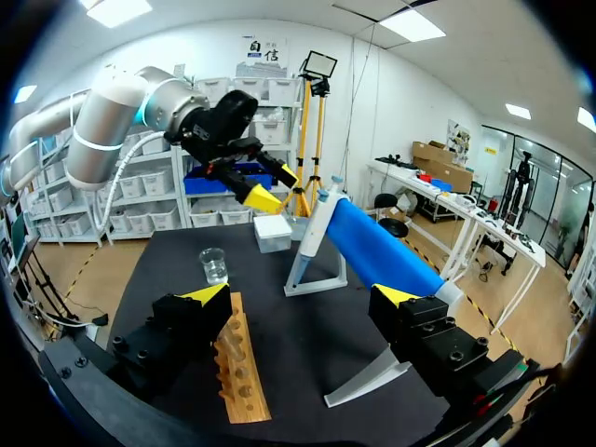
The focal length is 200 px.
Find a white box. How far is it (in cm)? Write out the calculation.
Location: (272, 228)
Opposite edges: (255, 236), (291, 230)
Size in pixels = √((291 − 255)² + (236 − 230)²) = 36 px
Real size ≈ 11.3 cm
Depth = focal length × real size ÷ size in pixels = 200 × 11.3 ÷ 36 = 62.8 cm
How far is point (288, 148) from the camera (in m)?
1.768
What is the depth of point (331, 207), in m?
0.308
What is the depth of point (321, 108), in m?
1.793
